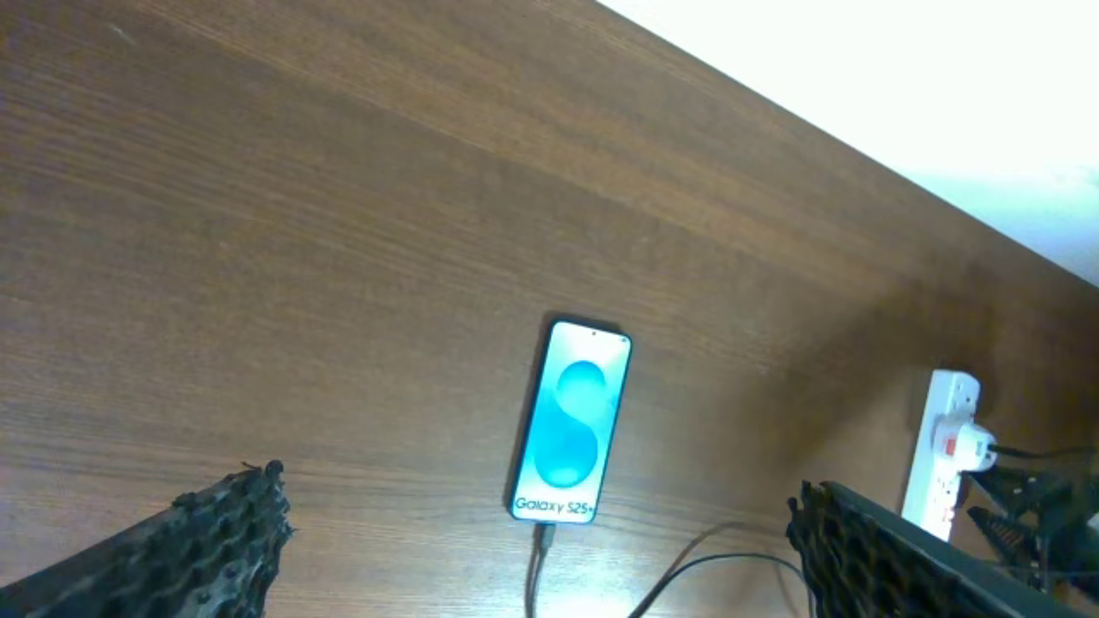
Q1. Where along the depth axis is the phone near [586, 359], counting from the camera?
A1. approximately 44.6 centimetres

Q2. What would a ruler say the phone near [586, 359] is, lengthwise?
A2. approximately 15.6 centimetres

